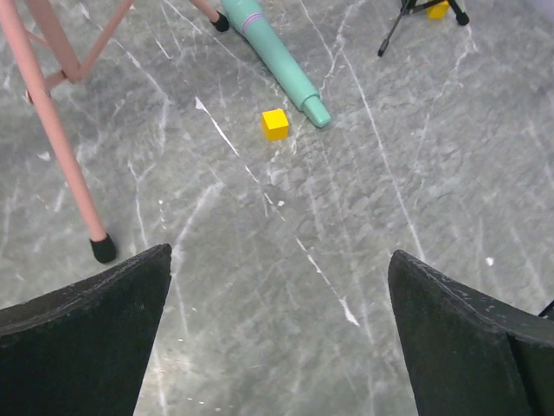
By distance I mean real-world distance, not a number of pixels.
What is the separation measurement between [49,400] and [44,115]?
27.5cm

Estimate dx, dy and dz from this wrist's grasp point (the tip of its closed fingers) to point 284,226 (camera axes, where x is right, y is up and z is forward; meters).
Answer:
(0.007, -0.002, 0.255)

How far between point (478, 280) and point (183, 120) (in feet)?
1.258

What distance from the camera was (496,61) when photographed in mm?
554

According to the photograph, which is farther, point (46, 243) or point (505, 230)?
point (505, 230)

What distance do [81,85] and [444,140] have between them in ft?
1.501

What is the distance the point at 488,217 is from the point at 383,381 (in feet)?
0.766

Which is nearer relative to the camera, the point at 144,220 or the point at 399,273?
the point at 399,273

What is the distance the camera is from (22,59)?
0.273 meters

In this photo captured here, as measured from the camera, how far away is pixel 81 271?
1.196 ft

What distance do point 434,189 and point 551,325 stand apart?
394 mm

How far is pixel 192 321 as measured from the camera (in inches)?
13.93

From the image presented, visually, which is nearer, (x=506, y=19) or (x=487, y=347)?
(x=487, y=347)

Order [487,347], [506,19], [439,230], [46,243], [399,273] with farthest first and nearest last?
[506,19], [439,230], [46,243], [399,273], [487,347]

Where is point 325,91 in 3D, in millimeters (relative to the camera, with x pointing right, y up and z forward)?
(64, 154, 493)

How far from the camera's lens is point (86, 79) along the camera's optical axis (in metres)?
0.463

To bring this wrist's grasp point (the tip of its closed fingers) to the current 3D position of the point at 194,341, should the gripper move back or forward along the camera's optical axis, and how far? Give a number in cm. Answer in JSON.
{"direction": "forward", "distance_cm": 19.8}

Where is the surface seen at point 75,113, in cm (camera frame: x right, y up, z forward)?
(-23.2, 11.0, 44.1)

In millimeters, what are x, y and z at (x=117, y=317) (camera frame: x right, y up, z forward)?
(-45, -31, 106)

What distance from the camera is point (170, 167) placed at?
42.2 centimetres

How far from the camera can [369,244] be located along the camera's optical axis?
405mm

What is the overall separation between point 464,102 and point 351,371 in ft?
1.290

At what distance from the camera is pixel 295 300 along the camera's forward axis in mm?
371

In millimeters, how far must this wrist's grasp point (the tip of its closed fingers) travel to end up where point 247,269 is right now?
237

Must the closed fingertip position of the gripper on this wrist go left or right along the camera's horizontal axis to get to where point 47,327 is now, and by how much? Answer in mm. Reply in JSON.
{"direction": "left", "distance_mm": 47}

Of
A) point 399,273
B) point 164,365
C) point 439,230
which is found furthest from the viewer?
point 439,230

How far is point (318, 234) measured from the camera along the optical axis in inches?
15.89
